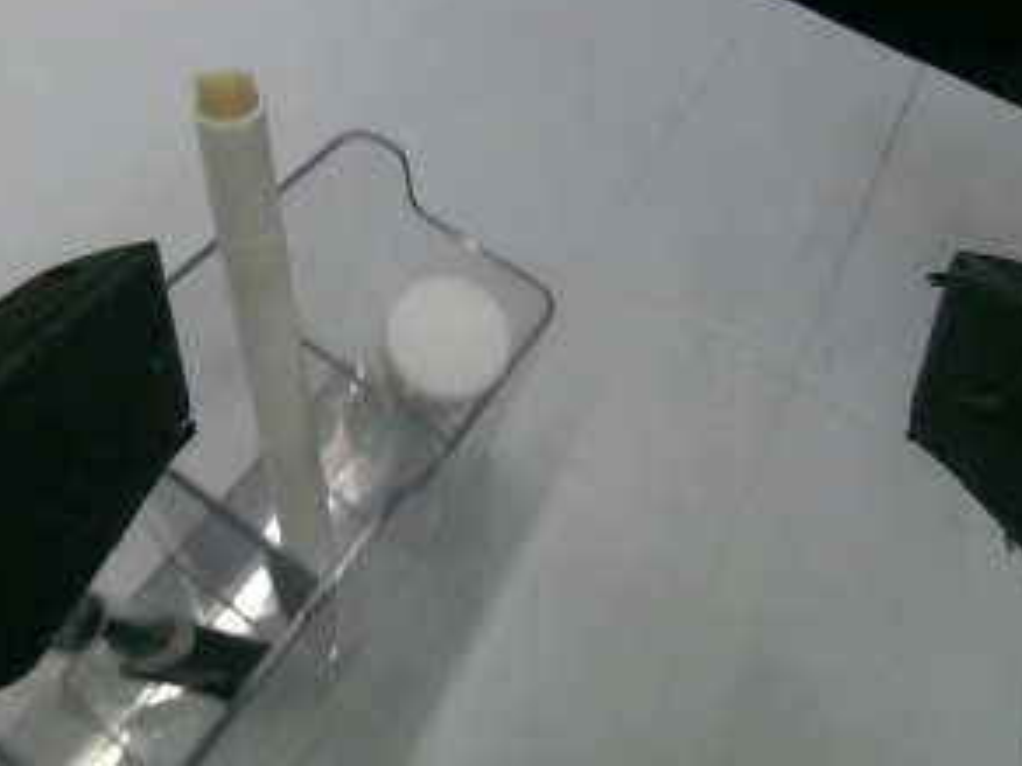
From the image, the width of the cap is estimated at 0.026 m.
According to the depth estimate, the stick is 0.158 m from the camera.
